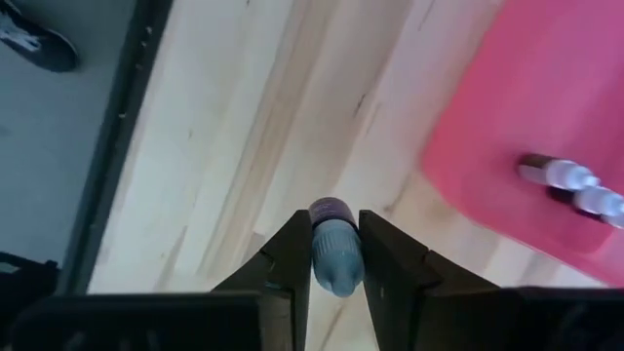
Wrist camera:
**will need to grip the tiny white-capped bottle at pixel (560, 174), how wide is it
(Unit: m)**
0.019 m

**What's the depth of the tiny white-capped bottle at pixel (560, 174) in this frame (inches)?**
7.6 in

